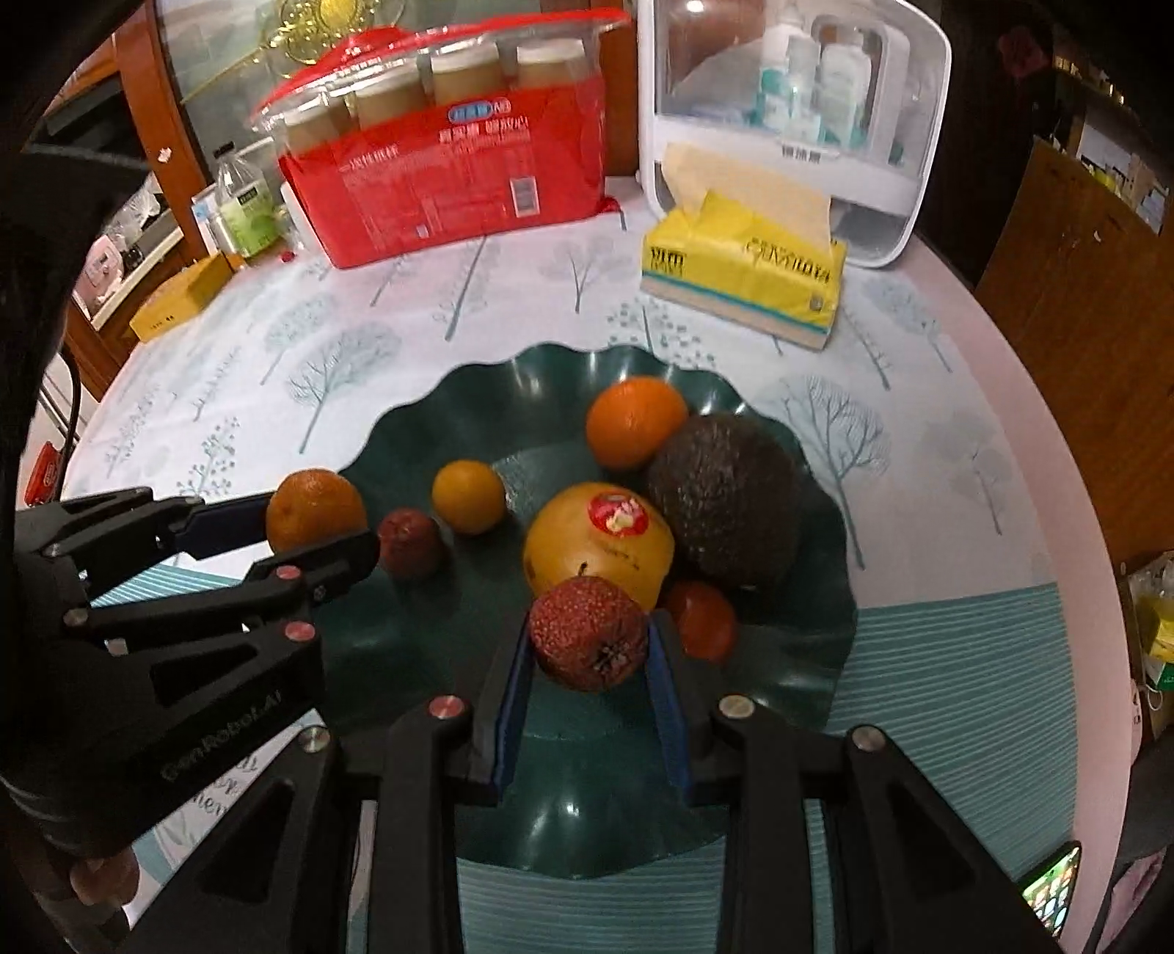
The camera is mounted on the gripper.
Q: A robot reported the dark red fruit at (409, 541) as the more distant object compared with the red lychee. Was that report accurate?
a: no b: yes
A: b
Q: Suppose the red lychee was accidentally set down in the dark red fruit at (409, 541)'s spot. To return it, should it go left or right in this view?
a: right b: left
A: a
Q: To protect a centred gripper from the dark red fruit at (409, 541), on which side should a bumper pad go, right or left?
a: right b: left
A: b
Q: If the dark red fruit at (409, 541) were moved to exactly where the red lychee is, would it look smaller in the photo?
a: no b: yes
A: a
